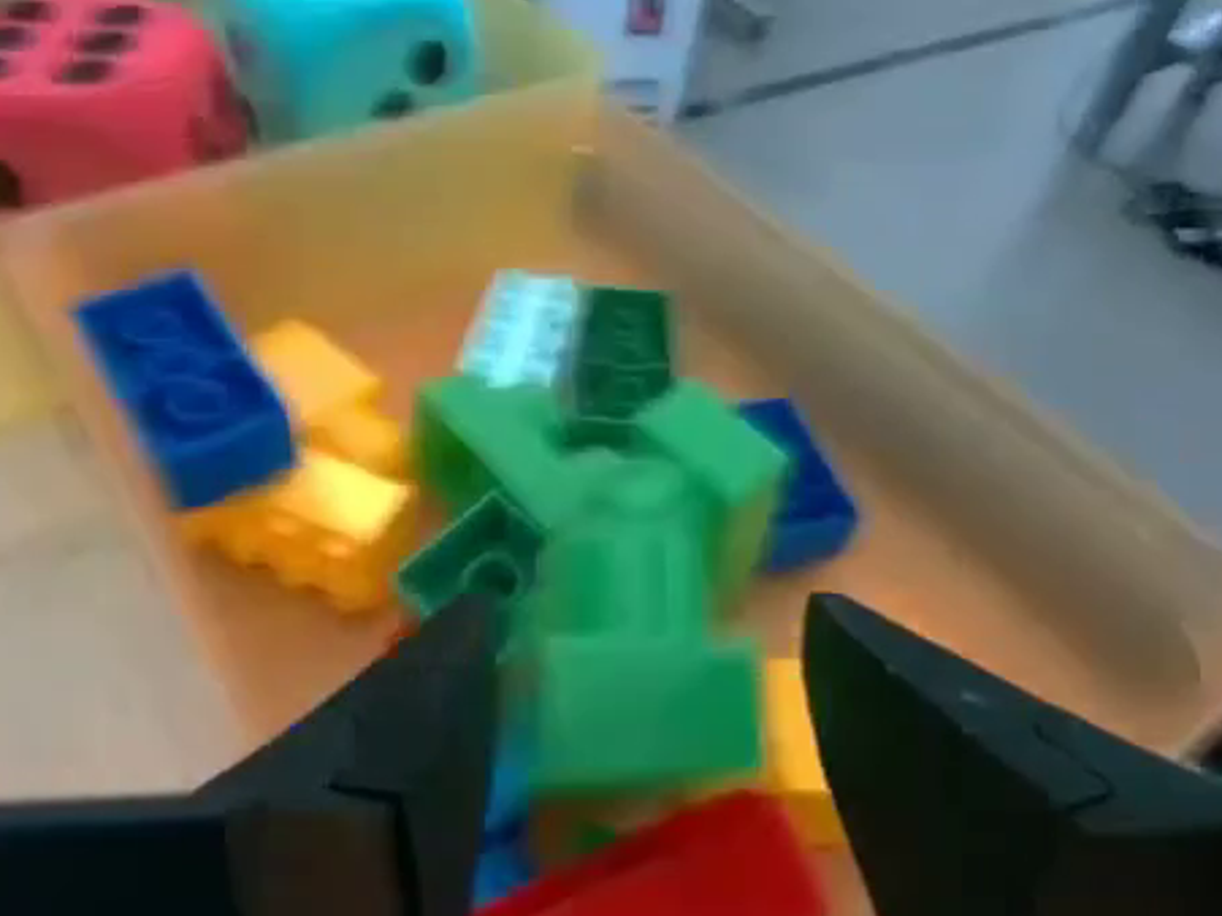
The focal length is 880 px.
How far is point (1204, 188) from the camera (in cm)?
211.7
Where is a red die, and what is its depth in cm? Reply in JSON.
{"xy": [69, 90], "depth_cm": 23.6}
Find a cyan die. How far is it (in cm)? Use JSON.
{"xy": [350, 55], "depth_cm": 29.3}
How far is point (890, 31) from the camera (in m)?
2.598
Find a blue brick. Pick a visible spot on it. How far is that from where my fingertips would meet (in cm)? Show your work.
Where the fingertips would meet: at (662, 630), depth ≈ 10.9 cm
Blue brick: at (196, 394), depth ≈ 19.8 cm
Ahead = object depth − fingertip depth = 19.8 − 10.9 = 8.9 cm
Right of the fingertips ≈ -9.7 cm
Down from the fingertips ≈ -3.8 cm
Straight-line distance = √(ahead² + right² + down²) = √(8.9² + (-9.7)² + (-3.8)²) = 13.7 cm
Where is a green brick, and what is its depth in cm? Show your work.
Position in the image: (689, 429)
Opposite edges: (677, 387), (763, 547)
Apparent size = √((763 − 677)² + (547 − 387)²) = 182 px
Real size ≈ 4.3 cm
Depth = focal length × real size / apparent size = 880 × 4.3 / 182 = 20.8 cm
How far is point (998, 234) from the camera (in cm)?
191.6
